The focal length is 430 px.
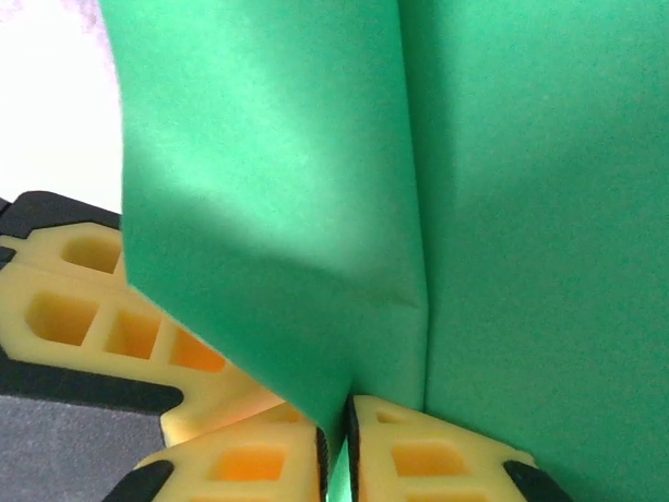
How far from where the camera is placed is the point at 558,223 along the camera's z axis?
54 mm

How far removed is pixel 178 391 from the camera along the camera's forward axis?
0.07 metres

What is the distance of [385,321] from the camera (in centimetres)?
7.3

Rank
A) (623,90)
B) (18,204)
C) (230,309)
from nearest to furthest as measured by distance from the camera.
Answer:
(623,90)
(230,309)
(18,204)

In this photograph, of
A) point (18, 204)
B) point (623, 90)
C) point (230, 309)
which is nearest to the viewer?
point (623, 90)

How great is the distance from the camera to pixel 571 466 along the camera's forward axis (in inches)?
2.38

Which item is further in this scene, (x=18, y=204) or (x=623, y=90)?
(x=18, y=204)

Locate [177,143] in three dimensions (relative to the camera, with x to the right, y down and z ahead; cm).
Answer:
(-2.2, -1.5, 6.0)

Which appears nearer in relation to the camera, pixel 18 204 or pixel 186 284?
pixel 186 284

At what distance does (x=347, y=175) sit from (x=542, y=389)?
4.2cm

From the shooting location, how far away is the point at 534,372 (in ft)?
0.20

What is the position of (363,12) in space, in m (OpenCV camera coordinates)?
(0.004, -0.031, 0.056)

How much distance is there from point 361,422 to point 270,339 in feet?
0.07

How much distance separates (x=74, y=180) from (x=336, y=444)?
20.6 centimetres

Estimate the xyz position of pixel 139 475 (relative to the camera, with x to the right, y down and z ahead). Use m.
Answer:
(-0.028, 0.032, 0.060)

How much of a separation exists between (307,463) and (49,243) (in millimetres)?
62

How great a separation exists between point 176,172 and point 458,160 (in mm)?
40

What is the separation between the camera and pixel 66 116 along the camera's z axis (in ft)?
0.66

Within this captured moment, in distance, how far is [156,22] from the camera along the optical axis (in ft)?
0.18

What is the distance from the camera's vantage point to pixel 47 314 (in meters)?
0.07

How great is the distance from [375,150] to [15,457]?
69 millimetres

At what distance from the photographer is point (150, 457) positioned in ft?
0.21

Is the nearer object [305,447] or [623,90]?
[623,90]
